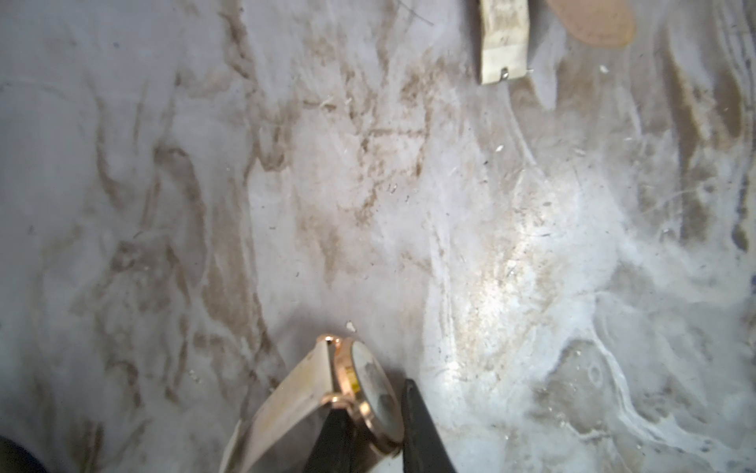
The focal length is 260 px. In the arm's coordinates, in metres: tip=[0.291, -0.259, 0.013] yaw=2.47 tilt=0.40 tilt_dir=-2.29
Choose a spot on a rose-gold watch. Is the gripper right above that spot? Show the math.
Rose-gold watch: pixel (368, 393)
Where the gripper would land: (373, 396)
Gap right in the picture ≈ -0.001 m
Gap up in the picture ≈ 0.013 m
Picture right, in the arm's axes = (cos(yaw), sin(yaw)) = (cos(2.47), sin(2.47)) = (-0.783, 0.622)
Picture up, in the arm's axes = (-sin(yaw), cos(yaw)) = (-0.622, -0.783)
Move = gap right × picture right + gap up × picture up = -0.001 × (-0.783, 0.622) + 0.013 × (-0.622, -0.783) = (-0.007, -0.011) m
New position = tip + move = (0.291, -0.259) + (-0.007, -0.011) = (0.284, -0.270) m
Length of the move = √((-0.007)² + (-0.011)²) = 0.013 m
Lined up (within 0.02 m)? 0.013 < 0.02, so yes
